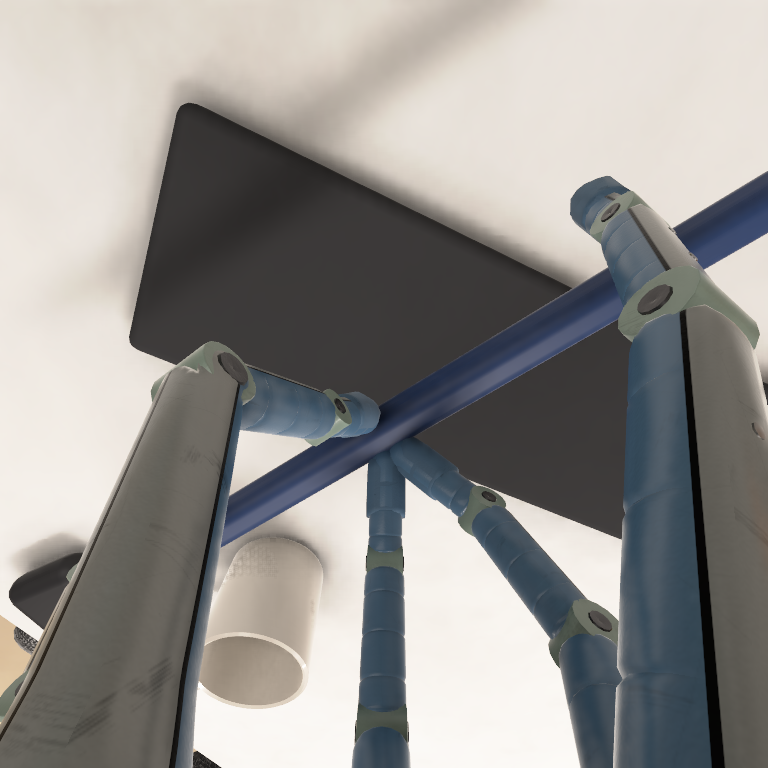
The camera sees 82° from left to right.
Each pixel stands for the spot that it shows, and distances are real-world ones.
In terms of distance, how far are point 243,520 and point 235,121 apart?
21.4cm

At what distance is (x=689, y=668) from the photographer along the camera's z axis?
0.035 metres

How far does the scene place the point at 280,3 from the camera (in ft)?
0.728

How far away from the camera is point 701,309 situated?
0.201 ft

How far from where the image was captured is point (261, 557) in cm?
34.7

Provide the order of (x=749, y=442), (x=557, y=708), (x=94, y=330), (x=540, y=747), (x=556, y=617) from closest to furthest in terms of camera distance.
(x=749, y=442)
(x=556, y=617)
(x=94, y=330)
(x=557, y=708)
(x=540, y=747)

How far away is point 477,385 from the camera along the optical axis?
158 mm

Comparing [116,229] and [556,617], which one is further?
[116,229]

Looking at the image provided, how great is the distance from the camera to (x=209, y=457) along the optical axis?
63 millimetres

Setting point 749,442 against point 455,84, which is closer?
point 749,442

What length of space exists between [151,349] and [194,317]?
3.8 centimetres

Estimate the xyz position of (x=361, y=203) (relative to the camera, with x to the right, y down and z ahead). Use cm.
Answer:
(-1.2, -9.9, 24.0)

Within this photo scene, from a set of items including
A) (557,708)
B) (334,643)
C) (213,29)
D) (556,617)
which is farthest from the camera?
(557,708)

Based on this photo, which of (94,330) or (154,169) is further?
(94,330)

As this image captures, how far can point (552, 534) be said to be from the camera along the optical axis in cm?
36.4

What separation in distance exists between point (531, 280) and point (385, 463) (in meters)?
0.154

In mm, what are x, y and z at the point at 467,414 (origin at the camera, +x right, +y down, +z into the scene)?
(56, 20, 294)

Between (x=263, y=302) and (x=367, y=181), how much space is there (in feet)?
0.308

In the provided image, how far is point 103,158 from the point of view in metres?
0.253

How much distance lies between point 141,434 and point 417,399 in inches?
4.24

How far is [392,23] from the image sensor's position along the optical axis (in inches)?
8.83

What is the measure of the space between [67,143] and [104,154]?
2.1cm

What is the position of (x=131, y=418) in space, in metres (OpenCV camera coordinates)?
(-0.188, 0.026, 0.325)
